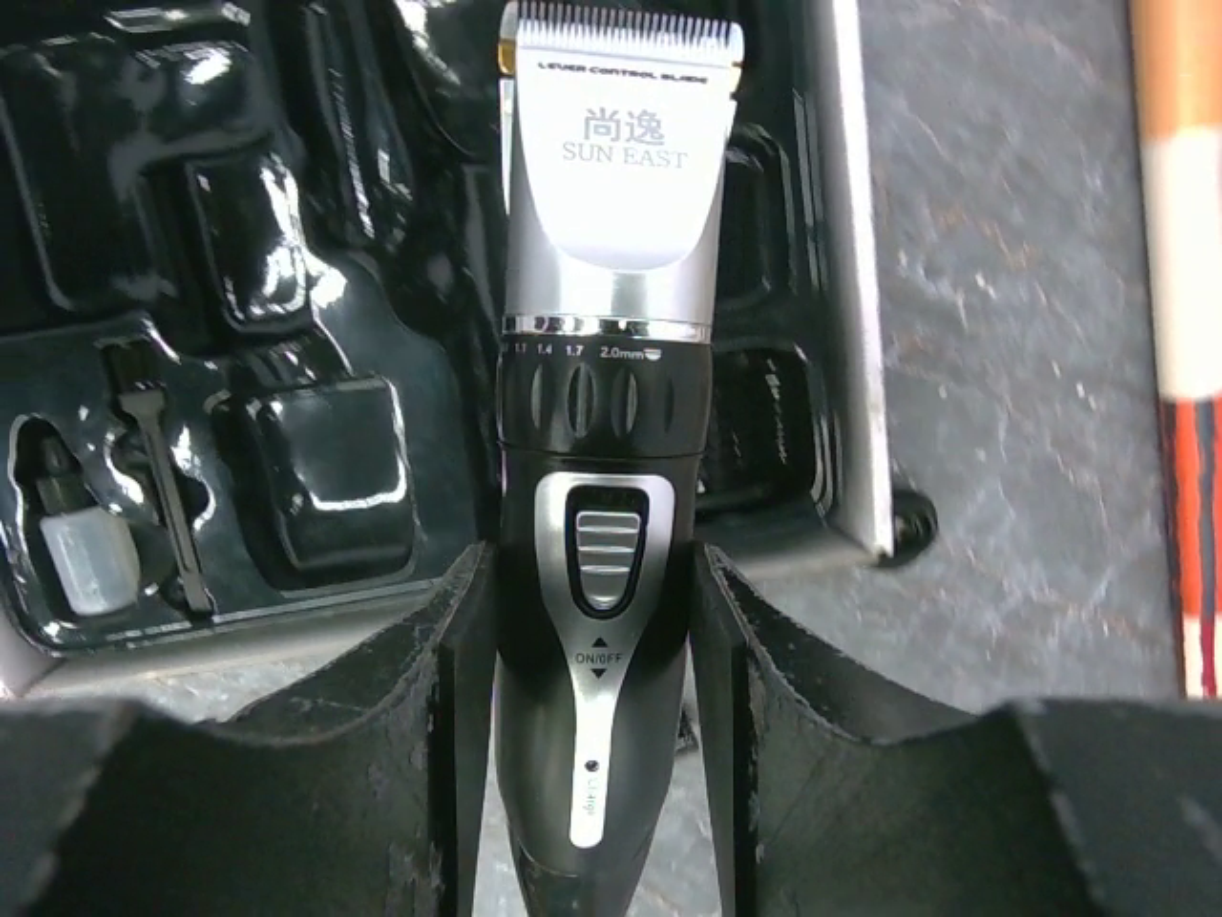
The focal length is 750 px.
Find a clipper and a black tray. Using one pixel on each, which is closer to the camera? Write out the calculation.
Clipper: pixel (617, 96), depth ≈ 12.3 cm
Black tray: pixel (249, 186), depth ≈ 22.5 cm
Depths: 12.3 < 22.5
Closer: clipper
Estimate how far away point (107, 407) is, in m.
0.209
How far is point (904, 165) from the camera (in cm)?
26.3
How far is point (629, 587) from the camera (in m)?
0.129
